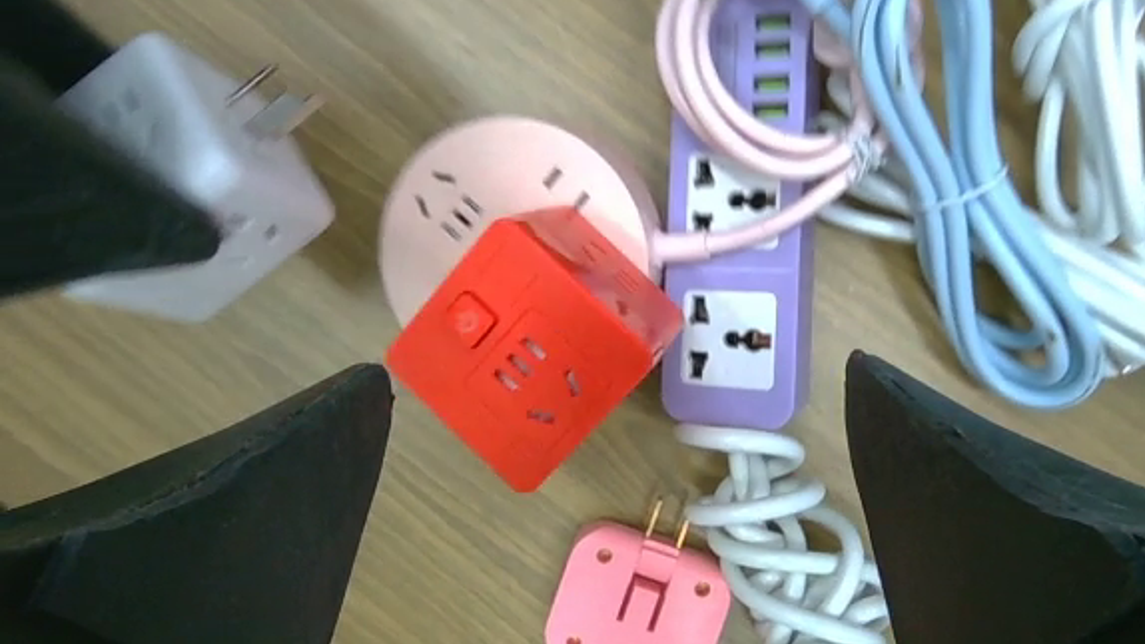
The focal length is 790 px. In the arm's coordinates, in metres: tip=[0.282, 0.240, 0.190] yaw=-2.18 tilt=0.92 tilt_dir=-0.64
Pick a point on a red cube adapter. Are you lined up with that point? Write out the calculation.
Red cube adapter: at (543, 329)
Spot straight below the gripper: (616, 358)
Offset right in the picture ≈ -0.020 m
Offset up in the picture ≈ 0.008 m
Picture right, in the arm's axes = (cos(yaw), sin(yaw)) = (cos(-2.18), sin(-2.18)) = (-0.572, -0.820)
Picture up, in the arm's axes = (-sin(yaw), cos(yaw)) = (0.820, -0.572)
Move = offset right × picture right + offset up × picture up = -0.020 × (-0.572, -0.820) + 0.008 × (0.820, -0.572) = (0.018, 0.012) m
New position = tip + move = (0.282, 0.240) + (0.018, 0.012) = (0.300, 0.252) m
Length of the move = √(0.018² + 0.012²) = 0.022 m
Lined up (within 0.02 m)? 0.022 ≥ 0.02, so no
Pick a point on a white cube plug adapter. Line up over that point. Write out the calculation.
White cube plug adapter: at (202, 128)
Spot straight below the gripper: (616, 358)
Offset right in the picture ≈ -0.105 m
Offset up in the picture ≈ 0.061 m
Picture right, in the arm's axes = (cos(yaw), sin(yaw)) = (cos(-2.18), sin(-2.18)) = (-0.572, -0.820)
Picture up, in the arm's axes = (-sin(yaw), cos(yaw)) = (0.820, -0.572)
Move = offset right × picture right + offset up × picture up = -0.105 × (-0.572, -0.820) + 0.061 × (0.820, -0.572) = (0.110, 0.051) m
New position = tip + move = (0.282, 0.240) + (0.110, 0.051) = (0.392, 0.291) m
Length of the move = √(0.110² + 0.051²) = 0.121 m
Lined up before the move (within 0.02 m)? 0.121 ≥ 0.02, so no
